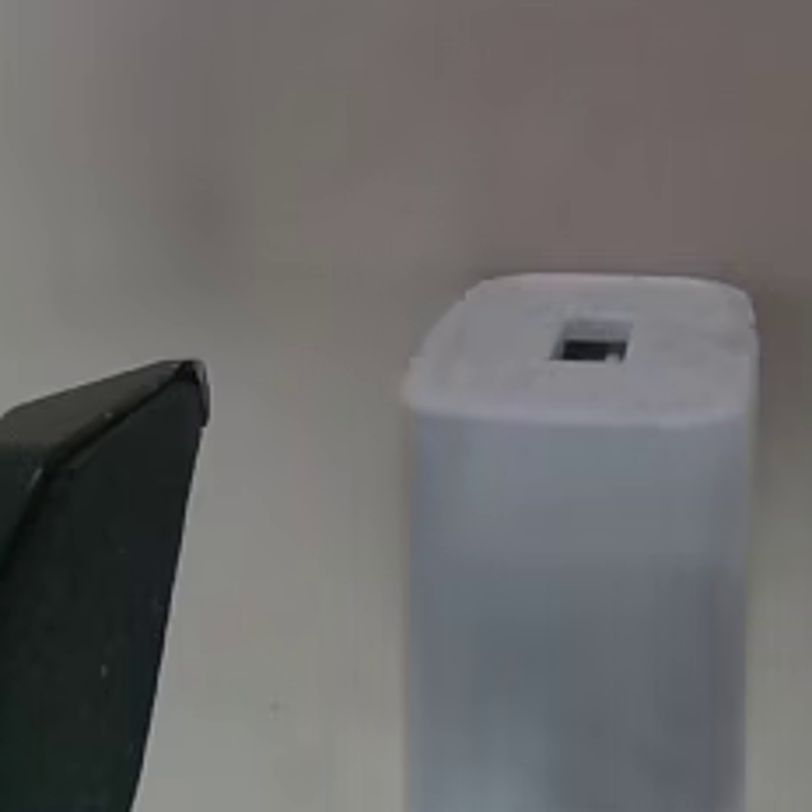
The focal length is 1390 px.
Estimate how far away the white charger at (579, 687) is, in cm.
10.0
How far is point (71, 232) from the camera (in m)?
0.122
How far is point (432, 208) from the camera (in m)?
0.117
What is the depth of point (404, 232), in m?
0.118
